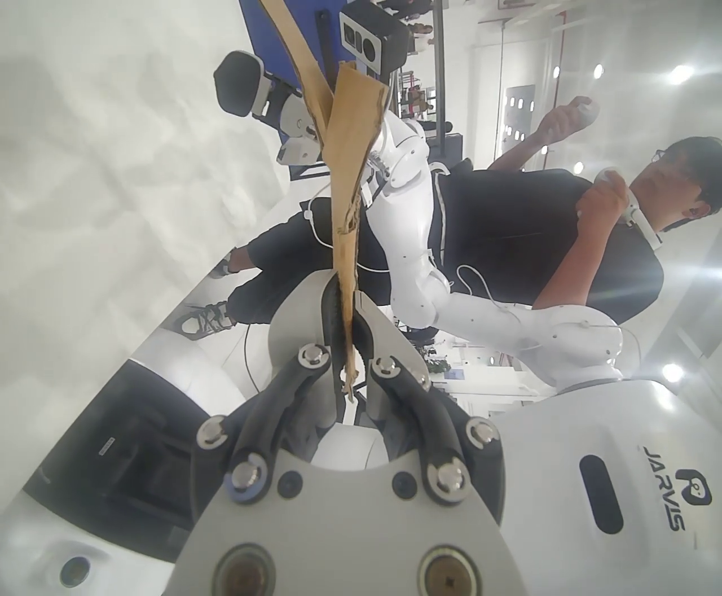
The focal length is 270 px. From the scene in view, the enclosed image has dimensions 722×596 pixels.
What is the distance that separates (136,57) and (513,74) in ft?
24.29

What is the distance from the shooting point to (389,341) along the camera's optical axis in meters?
0.10

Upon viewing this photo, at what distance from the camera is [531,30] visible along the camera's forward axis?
470.7 centimetres

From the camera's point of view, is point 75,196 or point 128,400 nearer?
point 75,196

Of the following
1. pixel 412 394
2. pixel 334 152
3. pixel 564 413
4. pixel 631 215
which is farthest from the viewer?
pixel 631 215

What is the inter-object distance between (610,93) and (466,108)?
2.48m

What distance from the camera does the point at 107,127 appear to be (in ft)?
0.73

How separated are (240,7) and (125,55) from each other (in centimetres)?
29.7

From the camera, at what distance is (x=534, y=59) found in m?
4.94

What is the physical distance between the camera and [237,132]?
40.4 centimetres

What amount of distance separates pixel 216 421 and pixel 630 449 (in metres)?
0.38

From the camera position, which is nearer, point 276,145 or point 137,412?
point 276,145

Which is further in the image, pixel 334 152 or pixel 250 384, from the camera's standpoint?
pixel 250 384

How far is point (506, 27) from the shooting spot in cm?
477.6

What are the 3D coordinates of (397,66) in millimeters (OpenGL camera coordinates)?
(43, 212, -238)

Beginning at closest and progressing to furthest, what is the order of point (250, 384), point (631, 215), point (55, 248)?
point (55, 248) → point (631, 215) → point (250, 384)

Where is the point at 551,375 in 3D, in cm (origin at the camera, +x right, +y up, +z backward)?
(33.8, -13.0, -43.9)

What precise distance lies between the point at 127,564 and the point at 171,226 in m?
0.67

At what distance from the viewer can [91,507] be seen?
474 millimetres

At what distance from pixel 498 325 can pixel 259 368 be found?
1404 millimetres

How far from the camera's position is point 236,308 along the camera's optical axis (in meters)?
1.06

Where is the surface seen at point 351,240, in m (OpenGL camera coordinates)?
(0.001, 0.023, -0.110)

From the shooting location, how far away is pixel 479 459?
66 millimetres
